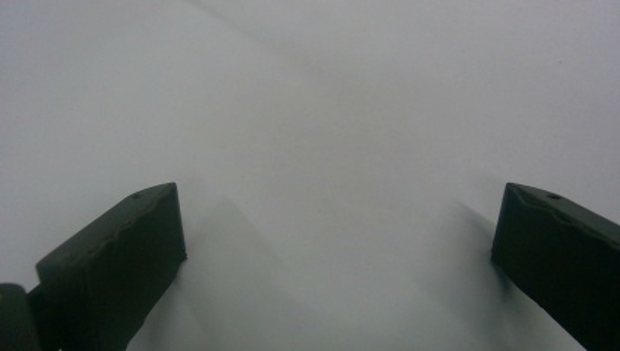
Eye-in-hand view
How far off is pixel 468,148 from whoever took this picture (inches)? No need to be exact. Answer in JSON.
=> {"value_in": 4}
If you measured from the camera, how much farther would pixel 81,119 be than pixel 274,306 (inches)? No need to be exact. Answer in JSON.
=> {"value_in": 1}
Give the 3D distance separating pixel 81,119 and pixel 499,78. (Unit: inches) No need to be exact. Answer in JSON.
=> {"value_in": 7}
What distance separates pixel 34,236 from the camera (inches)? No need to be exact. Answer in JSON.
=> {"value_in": 4}
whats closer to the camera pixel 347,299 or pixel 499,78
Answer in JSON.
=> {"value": "pixel 347,299"}
